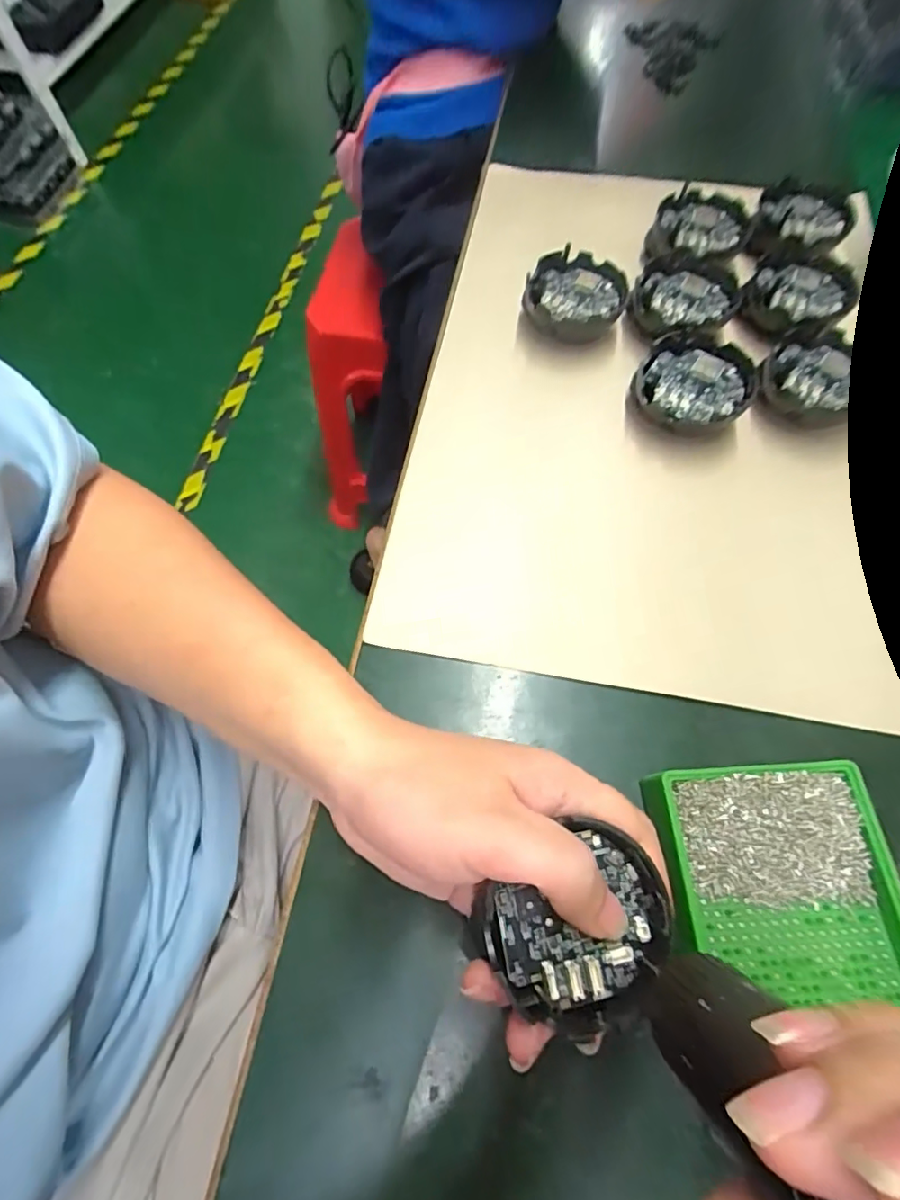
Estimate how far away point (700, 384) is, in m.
0.330
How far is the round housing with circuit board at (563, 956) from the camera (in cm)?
19.9
